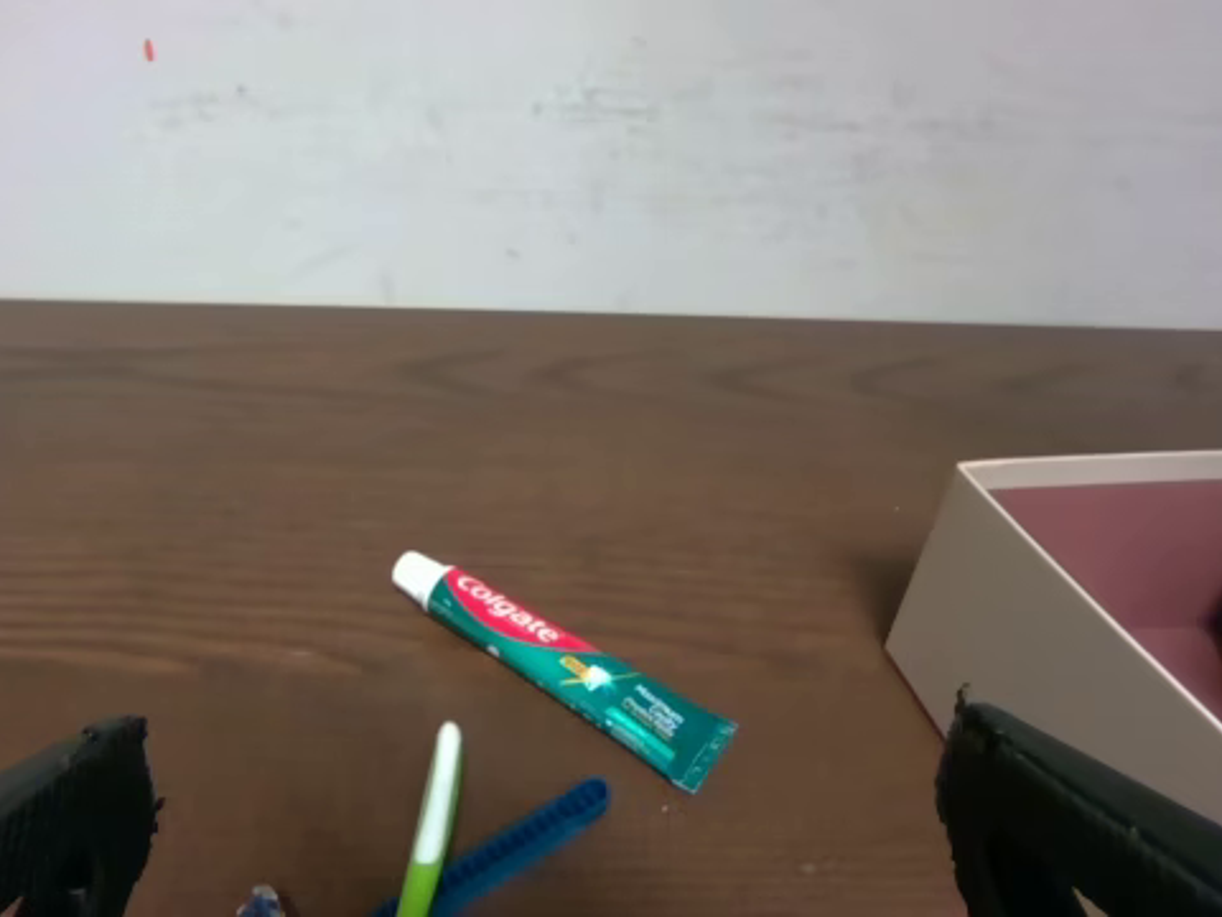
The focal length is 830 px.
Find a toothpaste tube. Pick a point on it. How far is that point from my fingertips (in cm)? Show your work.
Where the fingertips would meet: pixel (521, 753), depth ≈ 9.5 cm
Toothpaste tube: pixel (635, 709), depth ≈ 28.9 cm
Ahead = object depth - fingertip depth = 28.9 - 9.5 = 19.4 cm
Right of the fingertips ≈ 3.8 cm
Down from the fingertips ≈ 5.3 cm
Total distance = sqrt(ahead^2 + right^2 + down^2) = sqrt(19.4^2 + 3.8^2 + 5.3^2) = 20.5 cm
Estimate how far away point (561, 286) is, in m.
0.600
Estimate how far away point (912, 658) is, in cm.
31.2
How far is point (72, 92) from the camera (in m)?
0.513
